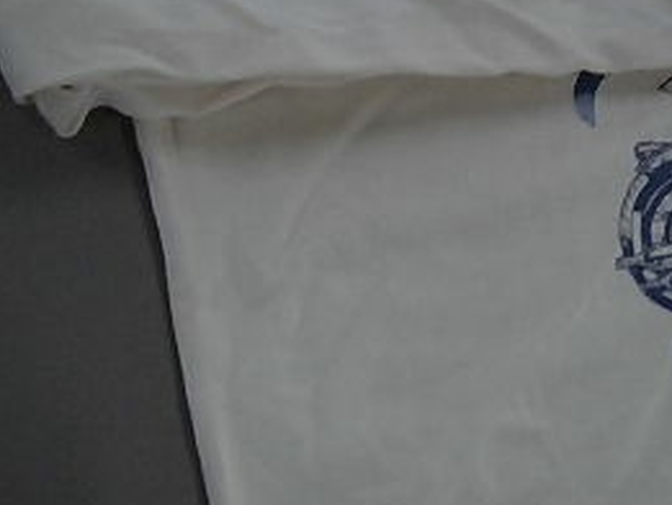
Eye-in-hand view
please estimate depth for point [487, 364]
(in metres) Digits only. 0.324
depth of point [384, 377]
(in metres) Digits only. 0.319
What is the distance between the camera and point [112, 1], in metres? Digits only. 0.331
How far is point [374, 351] from where the picture was taken, in metres? Digits only. 0.321
What's the depth to point [91, 161], in metres? Digits only. 0.327
What's the distance from my viewpoint to point [63, 132], in metres? Digits only. 0.327
Can you tell how far point [294, 101] is from the camera, in metres? Digits only. 0.340
